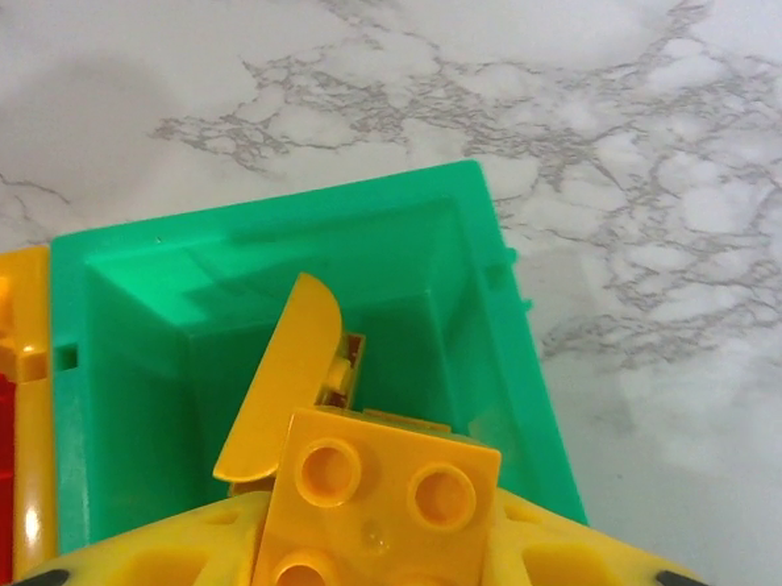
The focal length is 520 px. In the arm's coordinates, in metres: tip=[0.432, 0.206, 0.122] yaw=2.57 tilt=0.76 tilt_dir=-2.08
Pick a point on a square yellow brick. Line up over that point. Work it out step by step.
Square yellow brick: pixel (381, 527)
Going straight down, the gripper lands at: (363, 520)
Gap right in the image ≈ 0.004 m
Gap up in the image ≈ 0.000 m
Image right, in the arm's axes = (cos(yaw), sin(yaw)) = (cos(2.57), sin(2.57)) = (-0.841, 0.541)
Image up, in the arm's axes = (-sin(yaw), cos(yaw)) = (-0.541, -0.841)
Move = gap right × image right + gap up × image up = 0.004 × (-0.841, 0.541) + 0.000 × (-0.541, -0.841) = (-0.003, 0.002) m
Goal = tip + move = (0.432, 0.206) + (-0.003, 0.002) = (0.429, 0.208) m
Length of the move = √((-0.003)² + 0.002²) = 0.004 m
Lined up to begin with (within 0.02 m)? 0.004 < 0.02, so yes
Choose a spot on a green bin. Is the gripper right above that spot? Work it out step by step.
Green bin: pixel (136, 349)
Going straight down, the gripper lands at: (363, 520)
Gap right in the image ≈ -0.073 m
Gap up in the image ≈ 0.046 m
Image right, in the arm's axes = (cos(yaw), sin(yaw)) = (cos(2.57), sin(2.57)) = (-0.841, 0.541)
Image up, in the arm's axes = (-sin(yaw), cos(yaw)) = (-0.541, -0.841)
Move = gap right × image right + gap up × image up = -0.073 × (-0.841, 0.541) + 0.046 × (-0.541, -0.841) = (0.037, -0.078) m
Goal = tip + move = (0.432, 0.206) + (0.037, -0.078) = (0.469, 0.128) m
Length of the move = √(0.037² + (-0.078)²) = 0.086 m
Lined up (within 0.02 m)? 0.086 ≥ 0.02, so no
